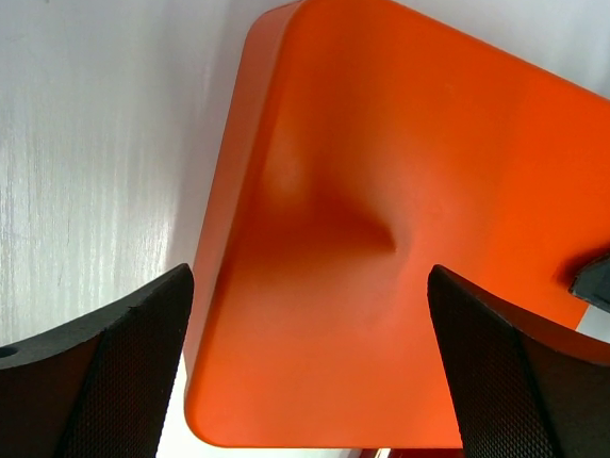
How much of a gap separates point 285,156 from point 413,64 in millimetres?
53

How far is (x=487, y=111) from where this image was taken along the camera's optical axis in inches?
5.96

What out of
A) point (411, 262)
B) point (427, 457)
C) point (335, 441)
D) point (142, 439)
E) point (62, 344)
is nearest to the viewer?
point (62, 344)

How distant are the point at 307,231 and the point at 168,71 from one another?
0.092 meters

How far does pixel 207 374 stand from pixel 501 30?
22.6cm

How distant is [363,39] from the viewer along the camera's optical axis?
133 millimetres

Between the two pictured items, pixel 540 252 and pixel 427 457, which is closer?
pixel 540 252

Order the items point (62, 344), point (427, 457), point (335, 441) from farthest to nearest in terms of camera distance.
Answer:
point (427, 457)
point (335, 441)
point (62, 344)

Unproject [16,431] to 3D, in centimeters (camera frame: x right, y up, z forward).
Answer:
(-4.3, -3.0, 6.3)

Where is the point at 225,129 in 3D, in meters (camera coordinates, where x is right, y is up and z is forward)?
(-0.036, 0.045, 0.189)

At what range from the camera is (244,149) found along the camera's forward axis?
0.484 ft

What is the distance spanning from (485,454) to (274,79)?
12.0 cm

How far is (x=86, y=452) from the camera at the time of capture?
0.266 feet

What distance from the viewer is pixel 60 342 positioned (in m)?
0.082

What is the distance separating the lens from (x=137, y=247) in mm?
197

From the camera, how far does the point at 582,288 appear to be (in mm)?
183

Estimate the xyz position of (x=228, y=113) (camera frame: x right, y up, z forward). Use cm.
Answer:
(-3.4, 5.1, 18.7)

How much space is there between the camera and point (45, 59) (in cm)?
15.9

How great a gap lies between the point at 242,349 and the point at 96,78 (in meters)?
0.121

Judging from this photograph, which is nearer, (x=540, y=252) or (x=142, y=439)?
(x=142, y=439)

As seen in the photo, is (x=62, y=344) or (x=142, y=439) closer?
(x=62, y=344)

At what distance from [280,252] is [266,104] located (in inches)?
2.00

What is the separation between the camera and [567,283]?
0.193m
